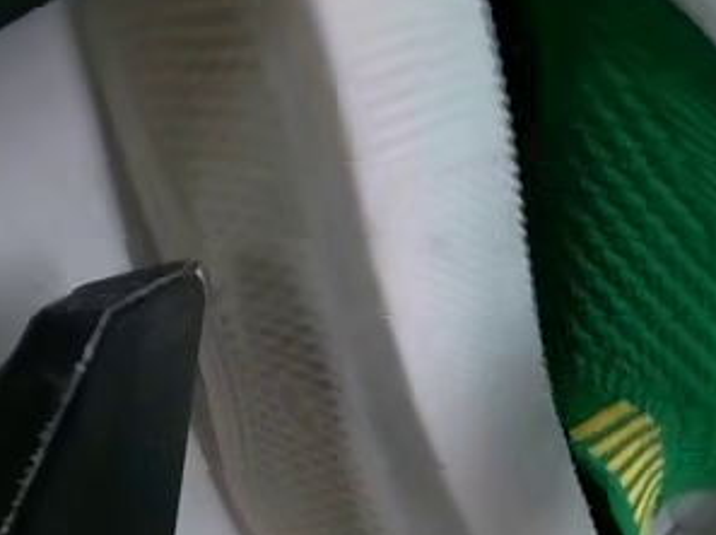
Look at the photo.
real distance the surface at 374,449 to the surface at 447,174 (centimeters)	3.3
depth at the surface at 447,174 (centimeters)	9.0
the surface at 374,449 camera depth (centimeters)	10.4
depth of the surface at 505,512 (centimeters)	10.4
